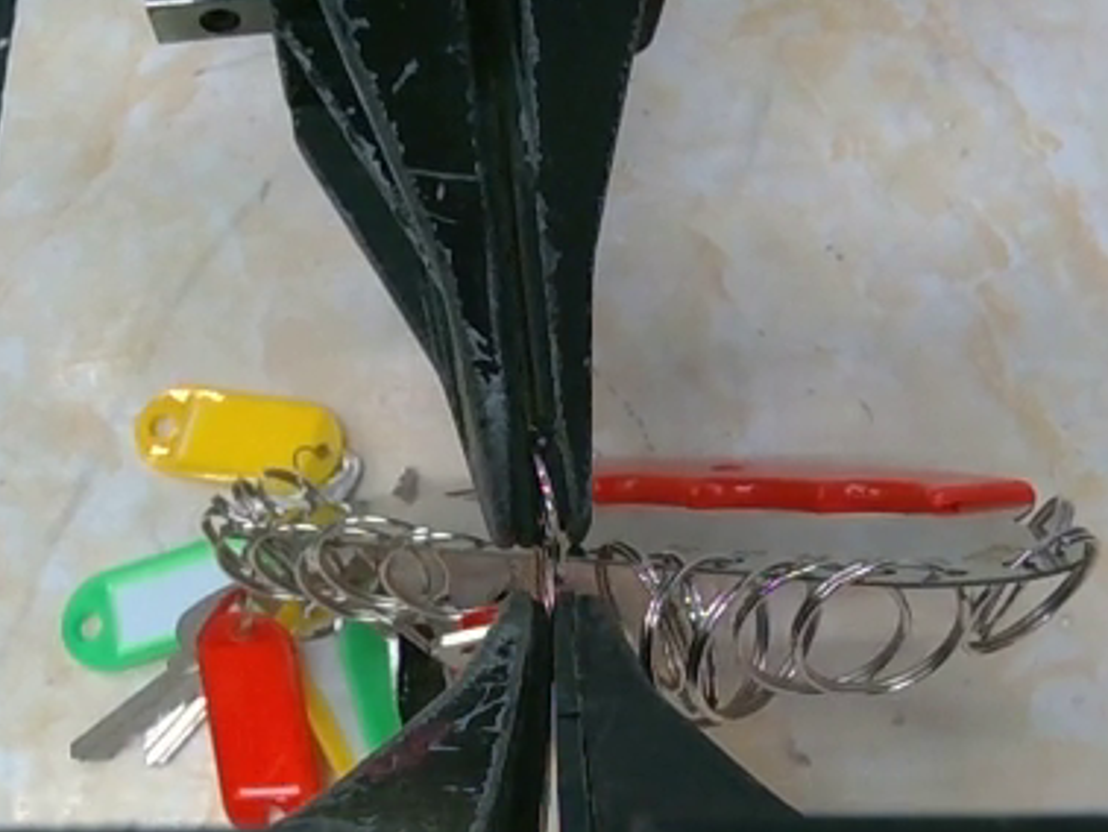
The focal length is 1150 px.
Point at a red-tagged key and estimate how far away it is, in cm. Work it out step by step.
Location: (262, 748)
Edge pixels: (210, 717), (302, 701)
Apparent size = √((302 - 210)² + (717 - 701)²) = 93 px
Physical size ≈ 1.9 cm
Depth = focal length × physical size / apparent size = 1150 × 1.9 / 93 = 23.5 cm
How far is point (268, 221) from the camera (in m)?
0.282
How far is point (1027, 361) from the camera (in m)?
0.269
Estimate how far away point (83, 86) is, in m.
0.297
